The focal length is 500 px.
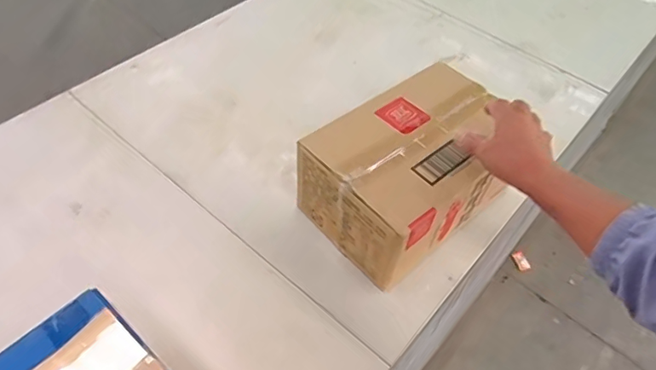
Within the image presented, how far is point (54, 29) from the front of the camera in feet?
7.42

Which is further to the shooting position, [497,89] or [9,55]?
[9,55]

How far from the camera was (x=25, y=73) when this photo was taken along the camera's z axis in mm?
2240

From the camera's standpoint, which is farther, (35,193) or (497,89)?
(497,89)

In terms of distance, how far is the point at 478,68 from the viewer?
108.5 cm

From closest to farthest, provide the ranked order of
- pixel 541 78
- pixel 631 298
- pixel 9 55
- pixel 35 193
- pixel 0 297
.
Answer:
pixel 631 298, pixel 0 297, pixel 35 193, pixel 541 78, pixel 9 55

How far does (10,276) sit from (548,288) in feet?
5.00

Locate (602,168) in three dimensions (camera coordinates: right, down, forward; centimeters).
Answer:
(113.7, -6.9, 206.5)

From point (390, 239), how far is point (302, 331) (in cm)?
20.0

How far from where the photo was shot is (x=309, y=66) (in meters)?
1.05

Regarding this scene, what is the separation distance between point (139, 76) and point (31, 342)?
0.61m

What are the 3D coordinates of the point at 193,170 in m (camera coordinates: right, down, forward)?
(-0.230, -0.026, 0.856)

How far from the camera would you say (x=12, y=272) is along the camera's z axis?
0.72 meters

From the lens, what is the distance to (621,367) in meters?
1.52

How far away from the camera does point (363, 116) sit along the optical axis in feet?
2.62

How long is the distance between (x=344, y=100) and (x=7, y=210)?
642mm

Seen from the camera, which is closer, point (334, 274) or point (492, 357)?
point (334, 274)

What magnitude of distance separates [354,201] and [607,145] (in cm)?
176.5

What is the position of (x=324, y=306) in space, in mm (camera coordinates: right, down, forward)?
(-6, 179, 737)

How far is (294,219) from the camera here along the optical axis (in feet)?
2.68

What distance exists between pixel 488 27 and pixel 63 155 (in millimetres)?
933

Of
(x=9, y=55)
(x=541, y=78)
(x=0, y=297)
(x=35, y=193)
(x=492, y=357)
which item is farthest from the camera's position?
(x=9, y=55)

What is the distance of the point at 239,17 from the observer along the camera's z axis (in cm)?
113.0
